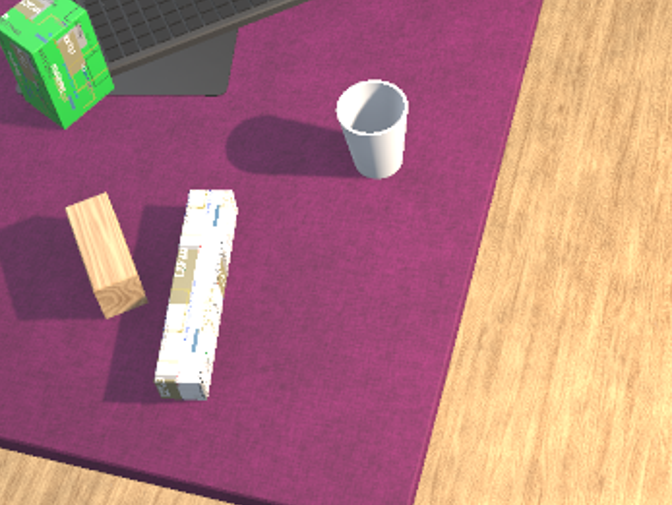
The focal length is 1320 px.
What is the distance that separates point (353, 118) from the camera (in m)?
1.309

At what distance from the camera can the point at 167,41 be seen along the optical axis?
4.713ft

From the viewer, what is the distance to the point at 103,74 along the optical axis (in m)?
1.398

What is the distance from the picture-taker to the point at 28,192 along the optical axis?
1361 mm

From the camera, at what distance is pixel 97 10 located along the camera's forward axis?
147.0 cm

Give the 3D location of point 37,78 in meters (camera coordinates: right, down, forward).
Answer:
(-0.307, -0.179, 1.340)

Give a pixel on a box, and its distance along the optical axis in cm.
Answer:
[55,55], 132.4 cm

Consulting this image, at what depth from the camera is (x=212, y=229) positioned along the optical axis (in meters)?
1.269

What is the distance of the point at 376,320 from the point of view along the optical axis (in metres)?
1.236

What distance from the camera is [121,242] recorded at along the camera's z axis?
124.9cm

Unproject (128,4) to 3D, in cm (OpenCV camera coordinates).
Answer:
(-23.4, -28.0, 147.0)
